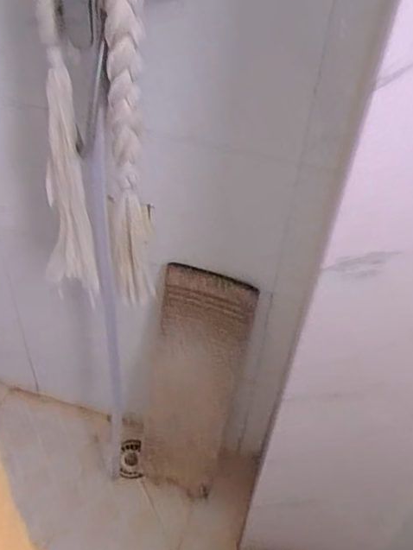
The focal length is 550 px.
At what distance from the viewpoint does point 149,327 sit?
3.967ft

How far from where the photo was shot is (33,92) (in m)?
0.942

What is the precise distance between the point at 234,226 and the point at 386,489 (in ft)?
1.687

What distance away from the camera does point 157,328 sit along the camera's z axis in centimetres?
119.4

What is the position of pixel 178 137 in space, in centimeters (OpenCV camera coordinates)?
(-4.4, -21.7, 86.9)

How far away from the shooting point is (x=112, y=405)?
1.495 meters

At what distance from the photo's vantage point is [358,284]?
654 mm

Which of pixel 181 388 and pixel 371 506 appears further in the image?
pixel 181 388

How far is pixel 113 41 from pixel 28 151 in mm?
449

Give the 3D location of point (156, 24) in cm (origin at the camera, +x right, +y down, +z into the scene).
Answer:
(-6.5, -33.1, 72.5)

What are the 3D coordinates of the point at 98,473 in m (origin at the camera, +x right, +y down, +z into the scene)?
(-0.276, 0.510, 1.443)

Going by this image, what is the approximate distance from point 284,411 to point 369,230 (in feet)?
1.244

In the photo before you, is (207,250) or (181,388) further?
(181,388)

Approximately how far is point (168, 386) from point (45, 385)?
0.434m

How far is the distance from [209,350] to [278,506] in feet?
1.084

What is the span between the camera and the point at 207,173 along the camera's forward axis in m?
0.910

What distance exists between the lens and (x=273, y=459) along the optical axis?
3.233 feet

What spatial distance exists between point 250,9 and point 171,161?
27.2 centimetres

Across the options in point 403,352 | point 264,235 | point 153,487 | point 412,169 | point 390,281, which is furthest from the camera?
point 153,487

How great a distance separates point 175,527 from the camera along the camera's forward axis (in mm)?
1336

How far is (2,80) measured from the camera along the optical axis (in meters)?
0.935

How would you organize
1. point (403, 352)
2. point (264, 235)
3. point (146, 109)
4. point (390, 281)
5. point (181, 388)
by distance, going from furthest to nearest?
point (181, 388), point (264, 235), point (146, 109), point (403, 352), point (390, 281)

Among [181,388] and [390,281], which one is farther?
[181,388]
